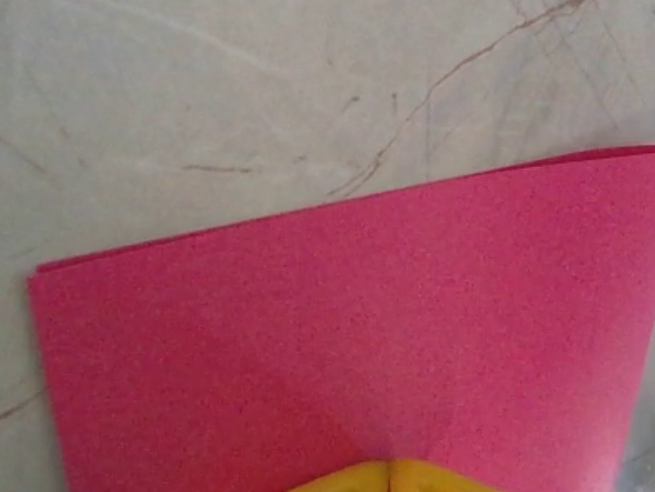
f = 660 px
Estimate the real-world distance between the paper at (x=357, y=321) and pixel (x=275, y=297). Answer in a sentence.
=> The direct distance between the paper at (x=357, y=321) and pixel (x=275, y=297) works out to 1.2 cm.
Estimate the real-world distance between pixel (x=475, y=394) and pixel (x=200, y=117). Answer in a sentence.
=> The direct distance between pixel (x=475, y=394) and pixel (x=200, y=117) works out to 5.8 cm.
Estimate the real-world distance between pixel (x=290, y=80) and pixel (x=425, y=12). Answer in a sentence.
=> The direct distance between pixel (x=290, y=80) and pixel (x=425, y=12) works out to 1.8 cm.
Estimate the real-world distance between pixel (x=257, y=447) and pixel (x=404, y=292). Answer in a sentence.
=> The direct distance between pixel (x=257, y=447) and pixel (x=404, y=292) works out to 2.5 cm.
For this image, determine the depth of the paper at (x=357, y=321). Answer in a sentence.
=> Along the camera's viewing axis, the paper at (x=357, y=321) is 7.8 cm out.
